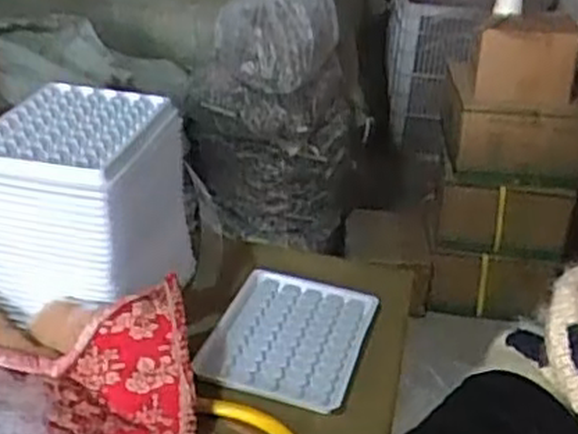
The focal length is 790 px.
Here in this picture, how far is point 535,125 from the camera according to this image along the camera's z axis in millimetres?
1690

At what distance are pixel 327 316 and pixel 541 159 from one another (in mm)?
1343

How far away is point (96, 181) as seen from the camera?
16.54 inches

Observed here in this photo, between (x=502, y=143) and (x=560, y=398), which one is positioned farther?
(x=502, y=143)

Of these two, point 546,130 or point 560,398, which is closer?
point 560,398

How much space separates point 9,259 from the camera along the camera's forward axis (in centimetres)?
46.7

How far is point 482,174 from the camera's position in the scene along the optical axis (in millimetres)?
1748

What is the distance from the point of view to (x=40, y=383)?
450 mm

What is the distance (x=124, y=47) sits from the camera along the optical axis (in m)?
2.276

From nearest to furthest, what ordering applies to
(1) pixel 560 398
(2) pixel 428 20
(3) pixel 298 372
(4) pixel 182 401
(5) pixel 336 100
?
(1) pixel 560 398 → (4) pixel 182 401 → (3) pixel 298 372 → (5) pixel 336 100 → (2) pixel 428 20

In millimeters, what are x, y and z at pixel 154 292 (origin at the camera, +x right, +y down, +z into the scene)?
(-78, 44, 455)

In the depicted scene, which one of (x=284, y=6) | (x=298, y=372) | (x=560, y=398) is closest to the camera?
(x=560, y=398)

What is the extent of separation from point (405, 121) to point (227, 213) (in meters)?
1.212

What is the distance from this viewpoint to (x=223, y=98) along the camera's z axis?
1775mm

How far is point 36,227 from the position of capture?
450 mm

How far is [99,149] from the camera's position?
1.473ft

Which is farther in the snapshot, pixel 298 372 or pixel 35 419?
pixel 298 372

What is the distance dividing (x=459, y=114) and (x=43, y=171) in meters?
1.449

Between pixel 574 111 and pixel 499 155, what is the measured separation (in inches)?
6.92

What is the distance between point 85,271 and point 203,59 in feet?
4.955

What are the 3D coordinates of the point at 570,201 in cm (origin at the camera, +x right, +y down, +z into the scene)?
(66.1, -3.7, 187.1)

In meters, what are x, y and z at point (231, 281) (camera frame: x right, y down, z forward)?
(-0.042, 0.048, 0.580)

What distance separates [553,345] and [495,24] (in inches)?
60.64
